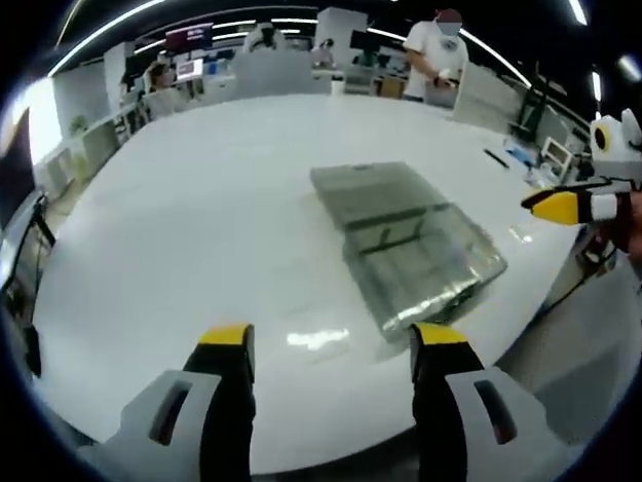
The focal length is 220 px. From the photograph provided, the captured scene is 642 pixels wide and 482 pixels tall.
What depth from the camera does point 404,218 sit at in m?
0.240

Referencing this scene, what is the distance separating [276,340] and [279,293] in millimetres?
49

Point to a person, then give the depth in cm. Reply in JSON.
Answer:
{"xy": [436, 60], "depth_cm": 91.7}

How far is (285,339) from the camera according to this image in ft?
0.587

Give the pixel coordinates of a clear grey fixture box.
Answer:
(408, 245)

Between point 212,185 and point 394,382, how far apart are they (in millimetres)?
376

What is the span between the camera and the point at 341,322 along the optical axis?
19.3cm

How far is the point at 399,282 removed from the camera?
0.222 metres

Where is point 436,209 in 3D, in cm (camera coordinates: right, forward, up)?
(14.6, 24.8, 4.0)

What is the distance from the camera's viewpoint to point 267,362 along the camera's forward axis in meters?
0.163

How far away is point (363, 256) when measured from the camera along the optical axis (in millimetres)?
194

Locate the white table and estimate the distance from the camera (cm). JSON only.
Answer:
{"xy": [218, 198], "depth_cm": 30.9}

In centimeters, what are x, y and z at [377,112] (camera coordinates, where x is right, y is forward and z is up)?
(21.4, 71.7, 49.3)

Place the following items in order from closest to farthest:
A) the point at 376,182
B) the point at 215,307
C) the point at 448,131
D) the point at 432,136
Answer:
the point at 215,307
the point at 376,182
the point at 432,136
the point at 448,131

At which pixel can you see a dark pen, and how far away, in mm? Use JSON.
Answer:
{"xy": [495, 157], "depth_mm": 535}

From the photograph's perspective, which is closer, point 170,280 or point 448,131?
point 170,280

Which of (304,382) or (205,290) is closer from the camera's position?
(304,382)

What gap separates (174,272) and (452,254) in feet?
1.145

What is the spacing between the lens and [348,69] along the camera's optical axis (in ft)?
7.433

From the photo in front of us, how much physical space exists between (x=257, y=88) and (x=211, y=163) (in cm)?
82.6

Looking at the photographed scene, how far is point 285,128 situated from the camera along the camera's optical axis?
517 millimetres
